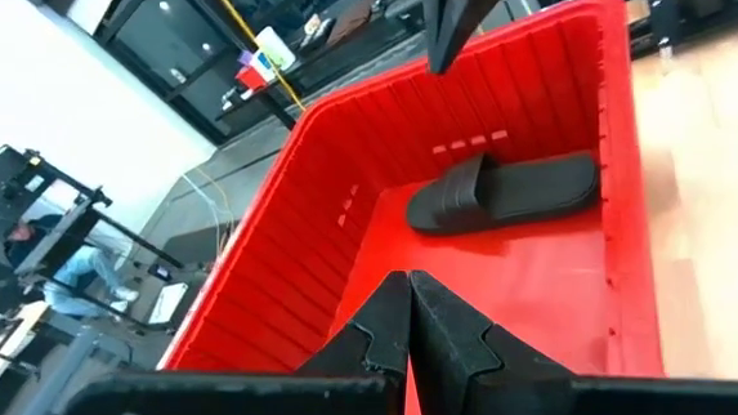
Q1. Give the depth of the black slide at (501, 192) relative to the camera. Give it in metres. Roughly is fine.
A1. Approximately 0.58 metres.

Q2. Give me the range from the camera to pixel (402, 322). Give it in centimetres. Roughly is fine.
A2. Approximately 7 centimetres.

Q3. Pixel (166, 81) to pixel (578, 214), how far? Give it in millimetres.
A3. Approximately 5272 millimetres.

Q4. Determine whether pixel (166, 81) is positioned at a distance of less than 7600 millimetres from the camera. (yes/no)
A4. Yes.

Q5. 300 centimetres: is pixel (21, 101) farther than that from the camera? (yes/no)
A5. Yes.

